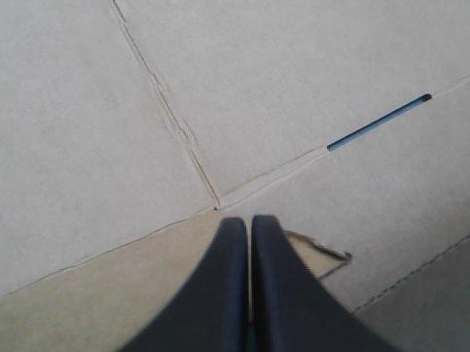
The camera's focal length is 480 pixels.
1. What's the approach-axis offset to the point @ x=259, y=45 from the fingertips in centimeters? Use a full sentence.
Ignoring sideways offset, the point @ x=259, y=45 is ahead of the fingertips along the tool axis by 14.8 cm.
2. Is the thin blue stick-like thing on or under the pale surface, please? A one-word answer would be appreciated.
On
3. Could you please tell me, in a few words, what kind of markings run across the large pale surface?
Thin seam-like lines
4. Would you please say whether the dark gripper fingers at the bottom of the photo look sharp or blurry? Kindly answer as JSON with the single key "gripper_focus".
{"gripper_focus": "blurry"}
